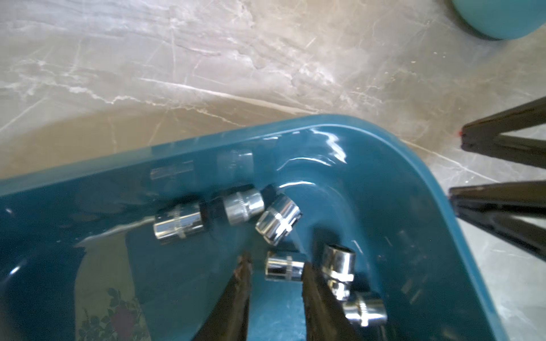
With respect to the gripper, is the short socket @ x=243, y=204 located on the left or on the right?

left

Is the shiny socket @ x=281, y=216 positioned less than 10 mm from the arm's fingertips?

no

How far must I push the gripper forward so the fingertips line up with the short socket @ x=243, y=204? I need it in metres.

0.030 m

